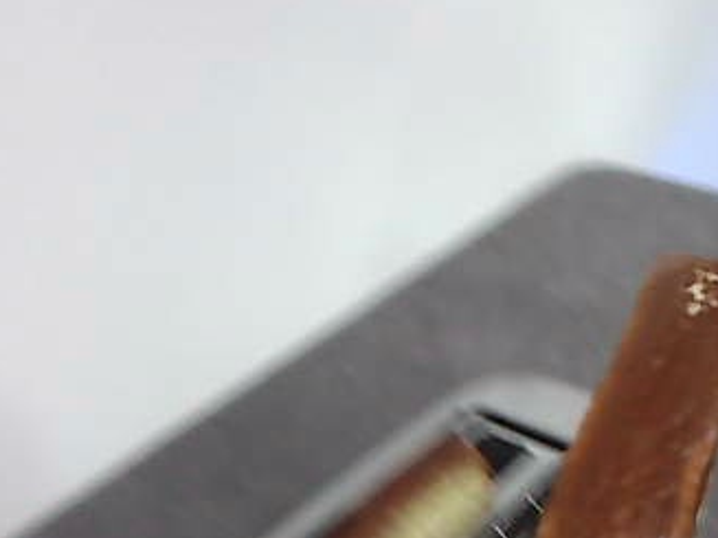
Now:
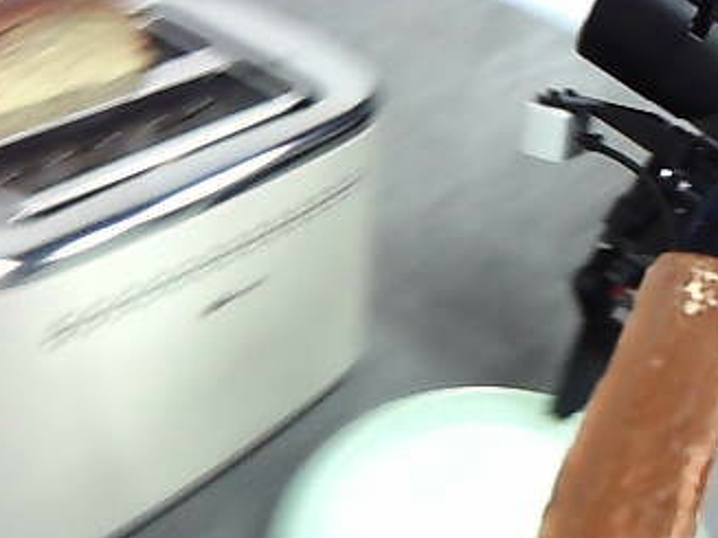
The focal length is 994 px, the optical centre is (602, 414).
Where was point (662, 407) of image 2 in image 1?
moved
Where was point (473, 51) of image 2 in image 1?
hidden
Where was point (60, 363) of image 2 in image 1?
out of view
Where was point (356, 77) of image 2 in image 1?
hidden
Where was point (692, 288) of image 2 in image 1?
moved
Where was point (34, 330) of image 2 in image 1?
out of view
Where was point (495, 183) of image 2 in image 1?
out of view
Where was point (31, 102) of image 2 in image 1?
out of view
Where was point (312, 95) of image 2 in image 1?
hidden
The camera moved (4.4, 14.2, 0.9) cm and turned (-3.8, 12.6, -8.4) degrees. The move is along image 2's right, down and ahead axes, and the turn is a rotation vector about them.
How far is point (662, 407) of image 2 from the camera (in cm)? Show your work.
In image 1: it moved, so can't triangulate
Depth ≈ 12.1 cm
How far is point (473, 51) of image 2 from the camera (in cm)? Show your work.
In image 1: hidden, so can't triangulate
Depth ≈ 95.5 cm
